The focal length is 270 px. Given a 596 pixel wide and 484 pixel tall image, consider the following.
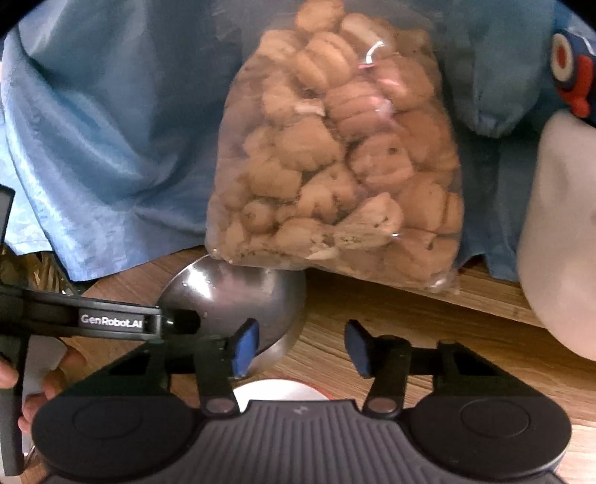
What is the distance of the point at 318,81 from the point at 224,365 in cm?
11.4

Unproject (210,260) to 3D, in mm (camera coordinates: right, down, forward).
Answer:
(-73, 2, 213)

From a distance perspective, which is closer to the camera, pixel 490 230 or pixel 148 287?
pixel 490 230

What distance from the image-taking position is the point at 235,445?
0.042 meters

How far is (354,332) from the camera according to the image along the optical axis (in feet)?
0.348

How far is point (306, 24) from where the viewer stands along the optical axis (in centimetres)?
9.3

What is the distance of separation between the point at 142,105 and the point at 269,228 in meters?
0.224

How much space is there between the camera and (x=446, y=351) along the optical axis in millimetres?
78

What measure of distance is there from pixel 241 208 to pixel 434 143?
0.350ft

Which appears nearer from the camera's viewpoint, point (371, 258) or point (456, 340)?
point (371, 258)

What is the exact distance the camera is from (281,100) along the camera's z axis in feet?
0.362

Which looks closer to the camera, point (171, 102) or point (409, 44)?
point (409, 44)

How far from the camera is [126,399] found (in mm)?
50

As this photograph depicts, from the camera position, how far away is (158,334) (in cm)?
16.1

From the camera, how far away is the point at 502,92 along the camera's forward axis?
90mm

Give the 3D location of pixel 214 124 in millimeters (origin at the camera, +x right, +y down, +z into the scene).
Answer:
(-96, -145, 267)

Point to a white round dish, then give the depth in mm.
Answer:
[279, 391], 146 mm

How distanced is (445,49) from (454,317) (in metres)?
0.196
